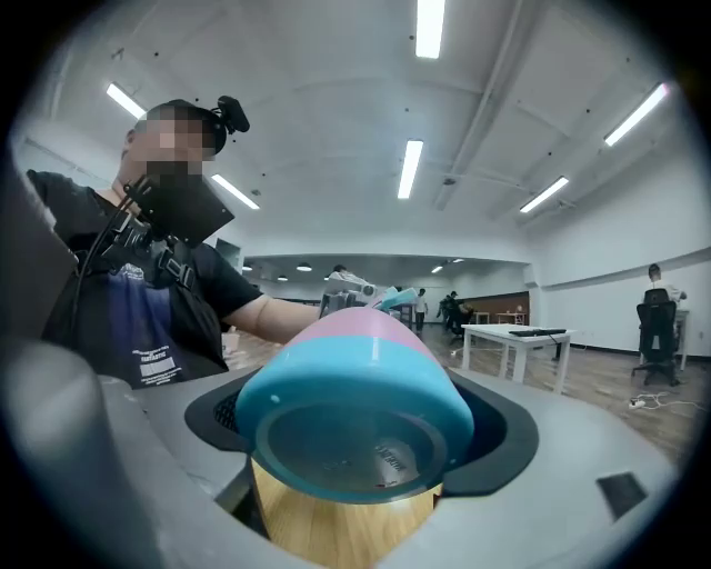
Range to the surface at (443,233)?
Estimated at 5.470 m.
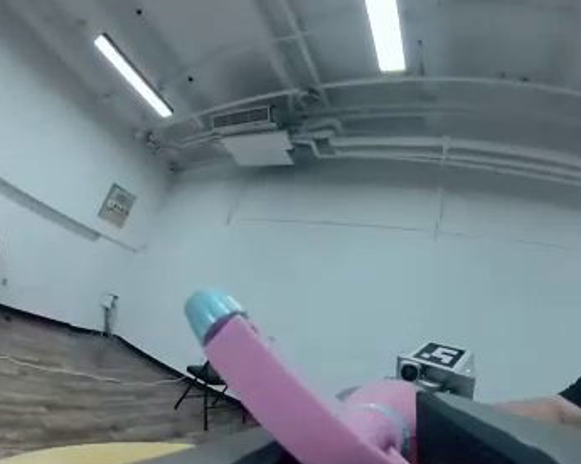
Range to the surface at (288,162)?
Estimated at 4.481 m.
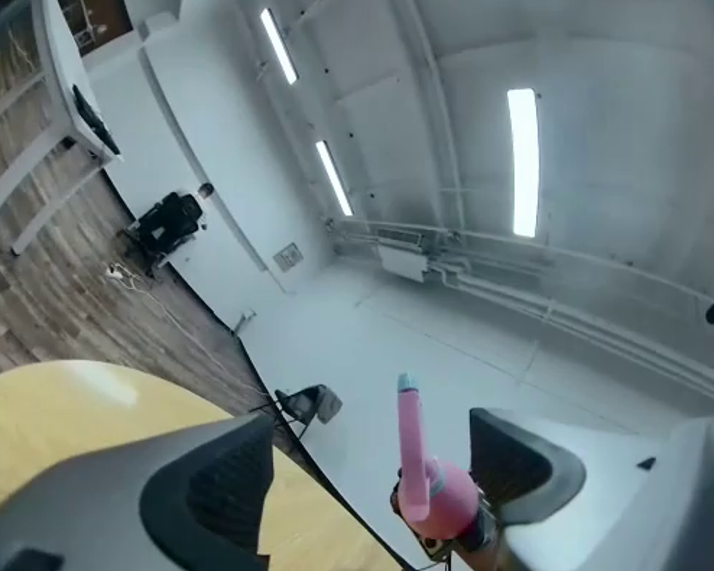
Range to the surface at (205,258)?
Estimated at 5.038 m.
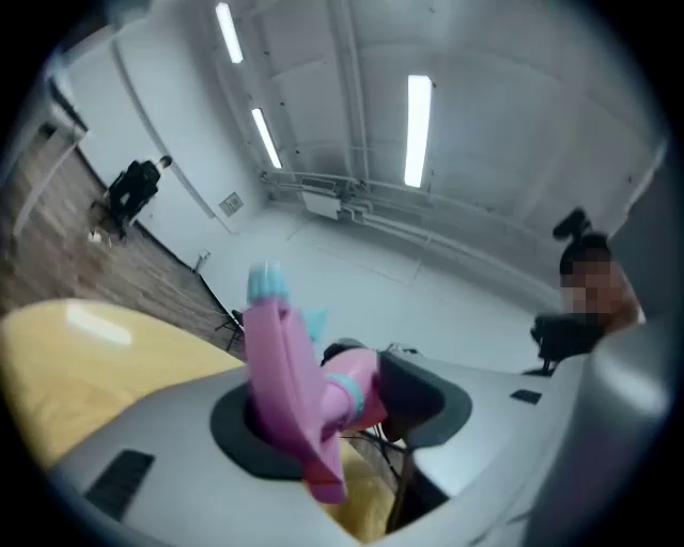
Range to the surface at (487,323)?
Estimated at 2.552 m.
